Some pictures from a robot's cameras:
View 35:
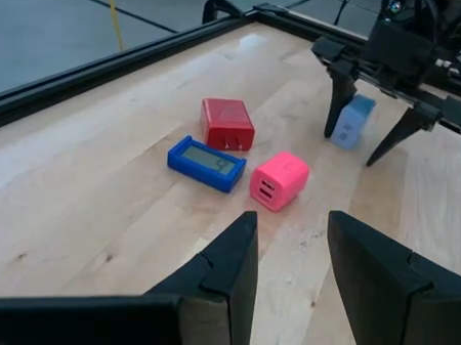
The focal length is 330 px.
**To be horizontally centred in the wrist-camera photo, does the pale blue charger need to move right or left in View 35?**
Left.

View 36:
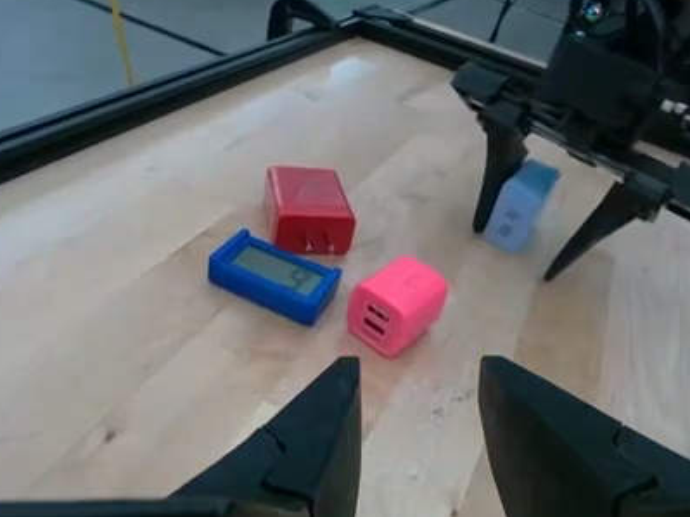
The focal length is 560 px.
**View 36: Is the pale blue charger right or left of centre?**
Right.

